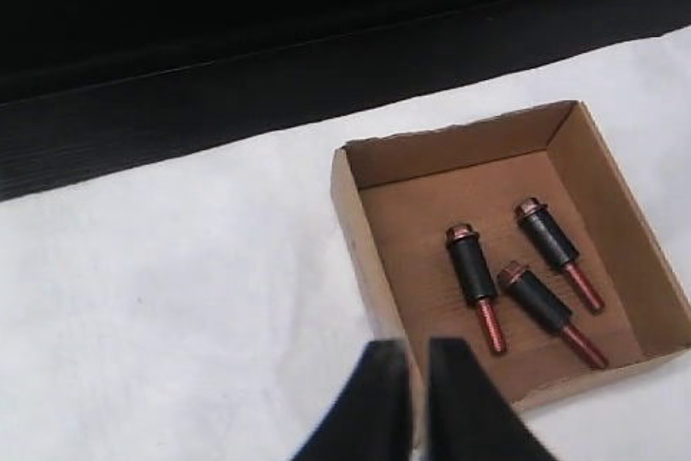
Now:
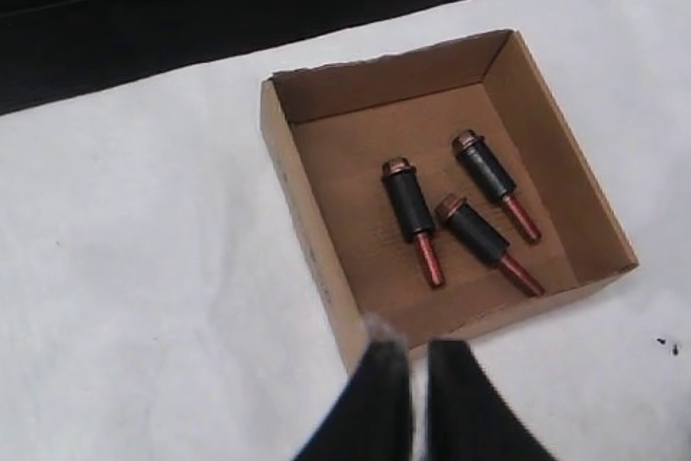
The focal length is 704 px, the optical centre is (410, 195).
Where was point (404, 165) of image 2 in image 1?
[467, 231]
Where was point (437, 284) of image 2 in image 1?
[498, 351]
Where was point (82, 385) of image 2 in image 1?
[155, 439]
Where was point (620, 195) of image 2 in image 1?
[687, 266]
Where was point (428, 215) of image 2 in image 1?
[490, 281]
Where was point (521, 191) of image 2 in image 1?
[584, 259]
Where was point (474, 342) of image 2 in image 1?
[535, 413]
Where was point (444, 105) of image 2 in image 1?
[508, 172]
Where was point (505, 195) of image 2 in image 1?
[568, 263]
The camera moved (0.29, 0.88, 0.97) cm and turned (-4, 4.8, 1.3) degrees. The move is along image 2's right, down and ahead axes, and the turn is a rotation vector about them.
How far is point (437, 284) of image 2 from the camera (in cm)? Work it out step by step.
In image 1: (498, 351)
Lens distortion: small
With the camera's turn undone = (498, 351) rotated by (4, -4.8, -1.3) degrees = (441, 298)
Disparity in y = 298 - 284 = 14 px
Pixels from centre = 298 - 195 = 103 px
Depth = (focal length * move down - pixels from centre * move ahead) / disparity = (704 * 0.88 - 103 * 0.97) / 14 = (619.52 - 99.91) / 14 = 519.61 / 14 = 37.1 cm
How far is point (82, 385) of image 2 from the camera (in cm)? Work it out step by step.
In image 1: (155, 439)
Lens distortion: small
With the camera's turn undone = (155, 439) rotated by (4, -4.8, -1.3) degrees = (98, 399)
Disparity in x = 98 - 82 = 16 px
Pixels from centre = 98 - 410 = -312 px
Depth = (focal length * move right - pixels from centre * move ahead) / disparity = (704 * 0.29 - (-312) * 0.97) / 16 = (204.16 - (-302.64)) / 16 = 506.8 / 16 = 31.7 cm
